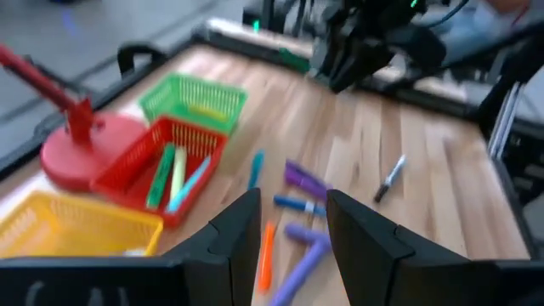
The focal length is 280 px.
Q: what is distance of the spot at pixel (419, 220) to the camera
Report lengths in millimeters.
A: 421 millimeters from the camera.
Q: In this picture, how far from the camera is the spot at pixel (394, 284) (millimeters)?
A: It's roughly 60 millimeters from the lens.
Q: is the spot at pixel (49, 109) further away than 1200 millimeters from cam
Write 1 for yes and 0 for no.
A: 1
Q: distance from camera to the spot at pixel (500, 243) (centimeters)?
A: Maybe 41.2 centimeters.
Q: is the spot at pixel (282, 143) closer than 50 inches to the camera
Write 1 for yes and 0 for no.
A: 1
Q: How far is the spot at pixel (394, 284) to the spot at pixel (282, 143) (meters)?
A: Roughly 0.445 meters.
